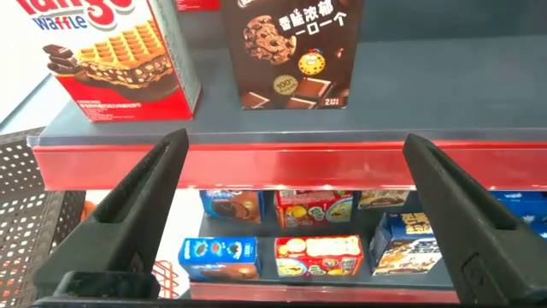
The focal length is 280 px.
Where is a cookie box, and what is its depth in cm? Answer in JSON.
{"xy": [318, 256], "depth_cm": 47.6}
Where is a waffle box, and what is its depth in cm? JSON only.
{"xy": [114, 54], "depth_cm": 19.3}
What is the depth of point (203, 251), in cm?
49.1
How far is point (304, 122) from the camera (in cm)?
22.4
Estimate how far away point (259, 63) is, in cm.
20.4
